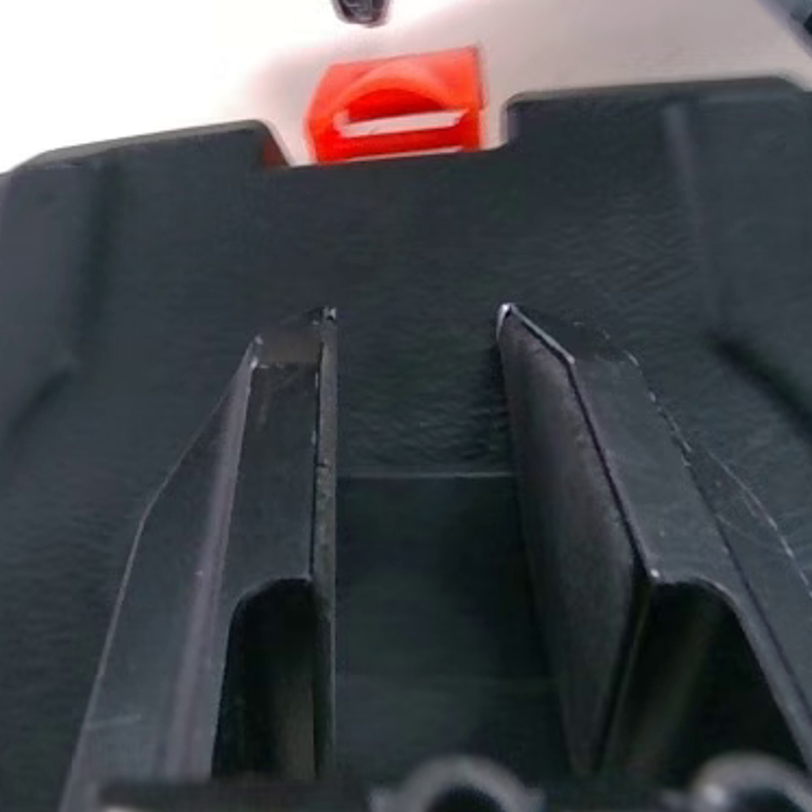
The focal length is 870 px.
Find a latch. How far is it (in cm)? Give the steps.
Position in the image: (395, 105)
Edges: (304, 114), (484, 97)
Apparent span = √((484 − 304)² + (114 − 97)²) = 181 px
True span ≈ 2.8 cm
Distance = focal length × true span / apparent span = 870 × 2.8 / 181 = 13.5 cm
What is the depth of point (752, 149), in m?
0.119
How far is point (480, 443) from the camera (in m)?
0.095
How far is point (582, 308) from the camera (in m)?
0.106
